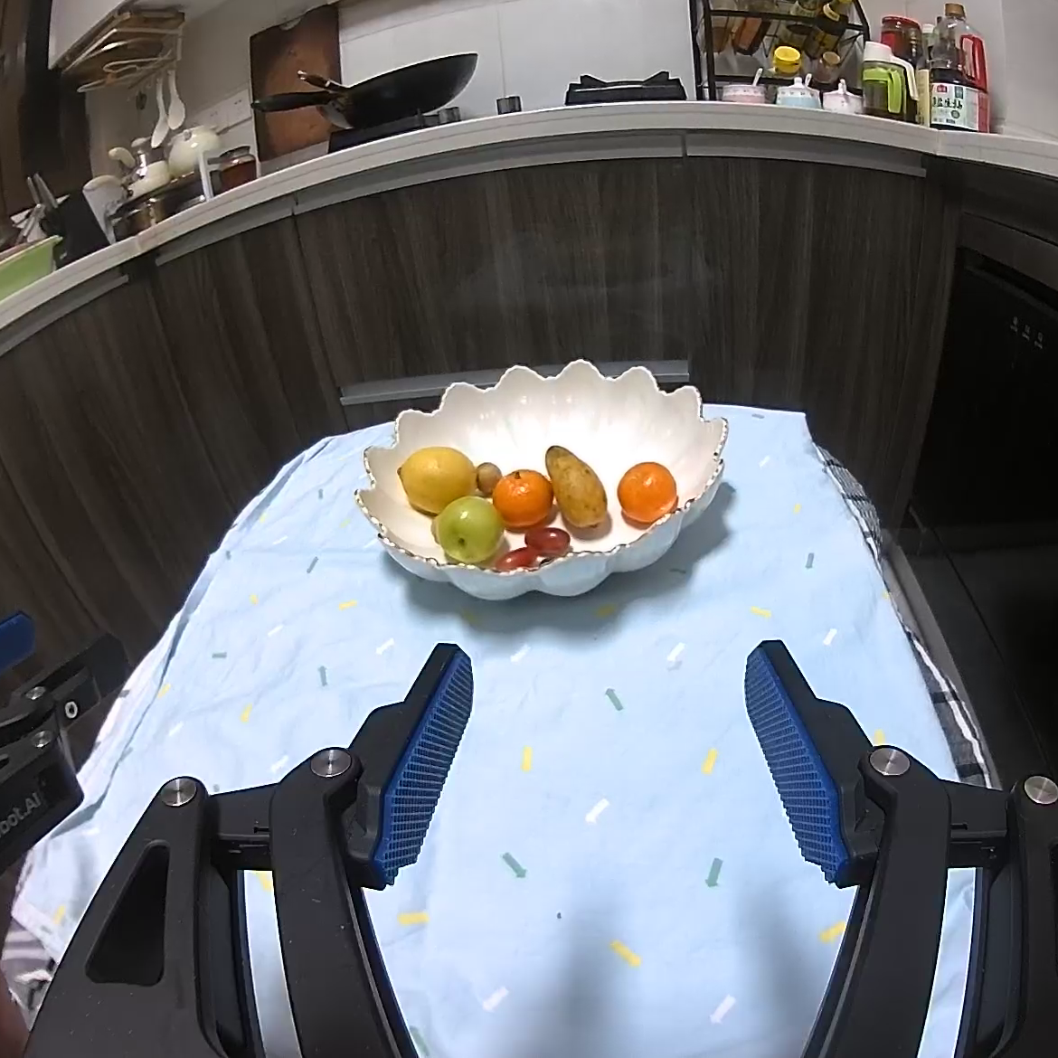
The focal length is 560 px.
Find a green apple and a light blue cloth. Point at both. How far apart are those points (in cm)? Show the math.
Green apple: pixel (471, 524), depth ≈ 37.6 cm
Light blue cloth: pixel (607, 949), depth ≈ 18.7 cm
Gap across the image ≈ 20.3 cm
Depth gap = 37.6 - 18.7 = 18.9 cm
Straight-line distance = √(gap across the image² + depth gap²) = √(20.3² + 18.9²) = 27.7 cm
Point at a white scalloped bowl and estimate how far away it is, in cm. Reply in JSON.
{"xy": [617, 423], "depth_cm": 50.6}
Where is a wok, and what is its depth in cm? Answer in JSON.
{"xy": [420, 88], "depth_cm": 73.7}
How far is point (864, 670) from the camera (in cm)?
29.3
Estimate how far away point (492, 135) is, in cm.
59.3
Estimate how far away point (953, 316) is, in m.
0.661
